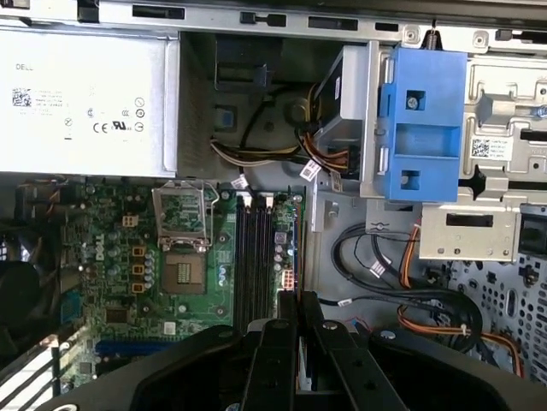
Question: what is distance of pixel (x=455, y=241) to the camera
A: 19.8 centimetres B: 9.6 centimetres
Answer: A

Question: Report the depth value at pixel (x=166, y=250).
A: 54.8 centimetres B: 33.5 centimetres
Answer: B

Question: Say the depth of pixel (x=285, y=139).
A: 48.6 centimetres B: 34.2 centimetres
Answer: B

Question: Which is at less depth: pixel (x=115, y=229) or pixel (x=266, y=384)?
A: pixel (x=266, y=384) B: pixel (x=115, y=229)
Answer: A

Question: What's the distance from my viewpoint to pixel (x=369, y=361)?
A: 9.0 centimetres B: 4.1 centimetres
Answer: A

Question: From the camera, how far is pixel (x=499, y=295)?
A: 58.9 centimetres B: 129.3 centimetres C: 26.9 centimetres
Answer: C

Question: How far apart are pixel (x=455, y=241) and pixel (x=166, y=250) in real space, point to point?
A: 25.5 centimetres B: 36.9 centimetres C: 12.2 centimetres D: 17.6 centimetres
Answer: A

